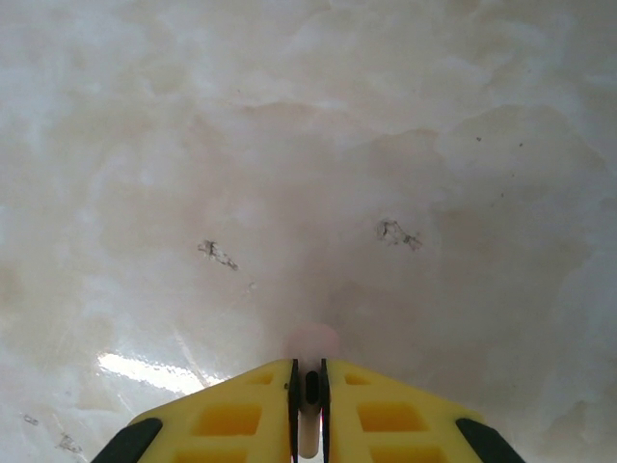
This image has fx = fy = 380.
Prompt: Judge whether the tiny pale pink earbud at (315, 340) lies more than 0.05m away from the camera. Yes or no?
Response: yes

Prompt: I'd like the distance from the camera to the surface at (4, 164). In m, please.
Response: That's 0.122m.

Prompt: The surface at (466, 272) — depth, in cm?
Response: I'd say 10.9cm.

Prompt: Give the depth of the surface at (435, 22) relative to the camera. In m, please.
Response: I'd estimate 0.108m.

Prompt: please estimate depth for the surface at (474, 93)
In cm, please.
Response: Depth: 10.7cm.

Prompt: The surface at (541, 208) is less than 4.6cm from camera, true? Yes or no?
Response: no

